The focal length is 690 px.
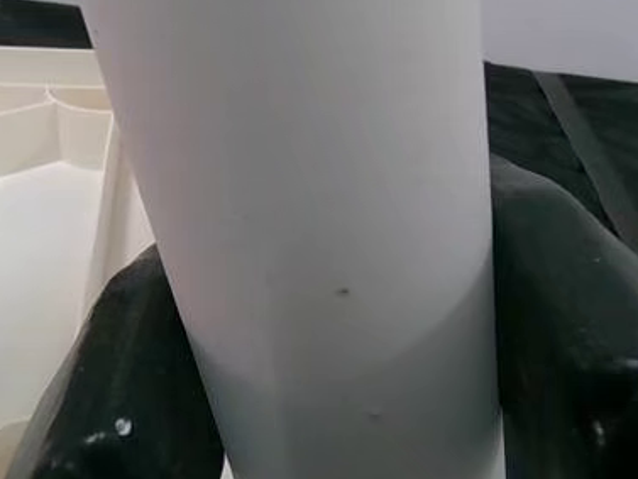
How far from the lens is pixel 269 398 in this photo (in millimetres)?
69

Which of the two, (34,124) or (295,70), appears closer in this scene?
(295,70)

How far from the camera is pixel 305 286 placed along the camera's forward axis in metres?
0.061

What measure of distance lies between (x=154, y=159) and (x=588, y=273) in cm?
4.0

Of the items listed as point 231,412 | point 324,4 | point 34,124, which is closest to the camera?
point 324,4

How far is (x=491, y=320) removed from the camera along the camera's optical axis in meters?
0.074

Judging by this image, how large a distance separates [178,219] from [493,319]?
0.113ft

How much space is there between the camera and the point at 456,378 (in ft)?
0.234

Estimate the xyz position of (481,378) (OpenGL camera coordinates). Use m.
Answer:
(0.017, -0.014, -0.074)

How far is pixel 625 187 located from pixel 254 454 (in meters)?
0.432

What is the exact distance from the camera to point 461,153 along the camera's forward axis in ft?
0.205

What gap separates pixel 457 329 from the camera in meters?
0.069

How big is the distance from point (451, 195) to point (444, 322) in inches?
0.50

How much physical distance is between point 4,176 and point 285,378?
0.255 meters

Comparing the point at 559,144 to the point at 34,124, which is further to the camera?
the point at 559,144

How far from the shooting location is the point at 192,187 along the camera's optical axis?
6.0 cm

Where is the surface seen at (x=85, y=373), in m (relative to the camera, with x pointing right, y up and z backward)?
(-0.022, -0.012, -0.064)

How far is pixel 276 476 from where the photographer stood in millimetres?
76

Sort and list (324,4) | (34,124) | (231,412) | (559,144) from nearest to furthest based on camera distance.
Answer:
(324,4)
(231,412)
(34,124)
(559,144)

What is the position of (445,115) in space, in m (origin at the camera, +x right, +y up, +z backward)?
(0.011, 0.011, -0.060)

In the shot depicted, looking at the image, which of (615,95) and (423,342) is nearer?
(423,342)

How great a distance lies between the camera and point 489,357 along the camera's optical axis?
7.5 cm
